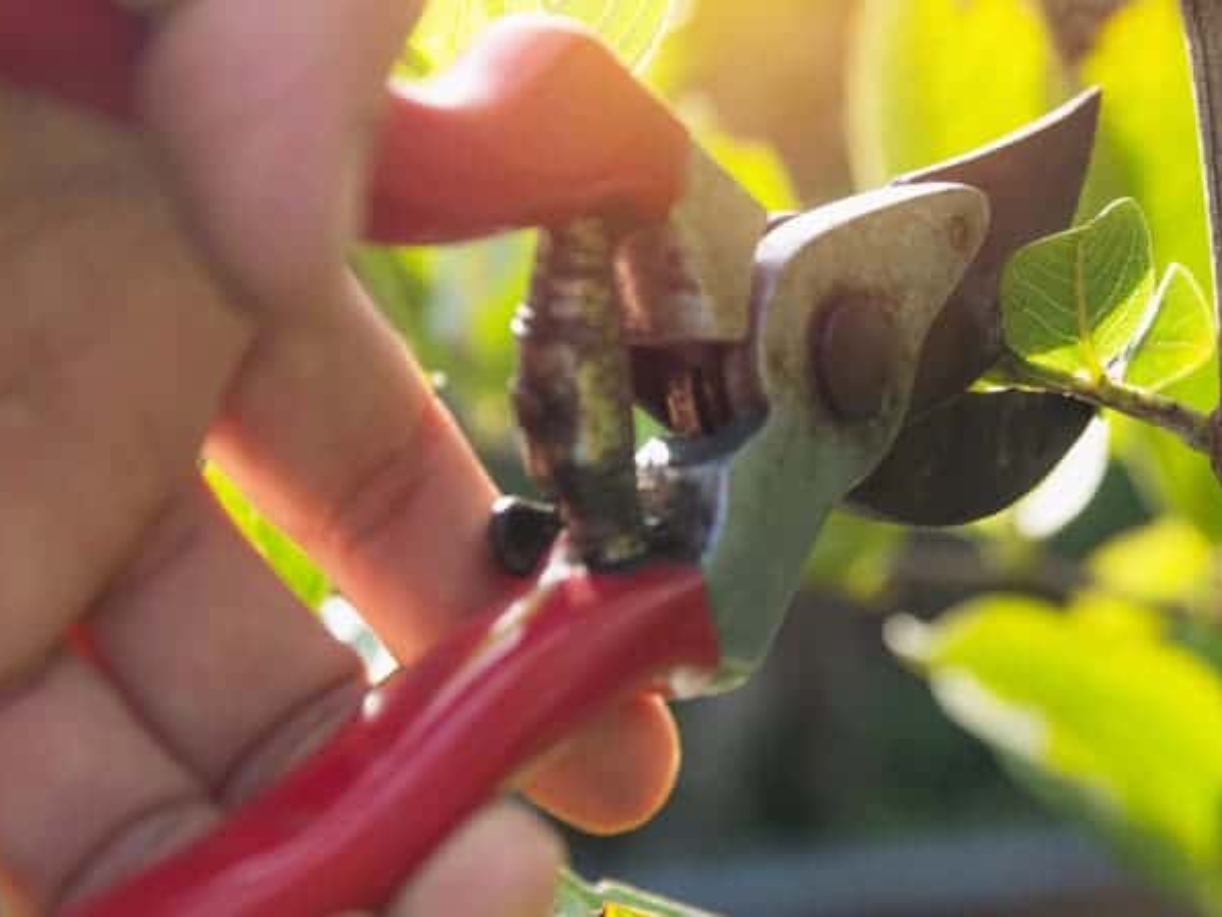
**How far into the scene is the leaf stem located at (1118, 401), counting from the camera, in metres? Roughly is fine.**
Estimated at 0.38 metres.

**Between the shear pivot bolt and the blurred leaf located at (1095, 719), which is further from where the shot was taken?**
The blurred leaf, it's more distant.

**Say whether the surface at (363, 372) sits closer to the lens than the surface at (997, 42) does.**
yes

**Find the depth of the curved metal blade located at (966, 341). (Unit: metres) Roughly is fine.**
0.39 metres, roughly.

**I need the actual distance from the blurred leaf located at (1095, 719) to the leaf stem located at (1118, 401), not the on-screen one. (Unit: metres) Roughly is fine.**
About 0.17 metres apart.

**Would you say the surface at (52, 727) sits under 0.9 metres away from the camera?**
yes

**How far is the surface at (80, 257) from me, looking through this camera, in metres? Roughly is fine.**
0.38 metres.

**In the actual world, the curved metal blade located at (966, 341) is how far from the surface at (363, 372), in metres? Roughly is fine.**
They're about 0.07 metres apart.

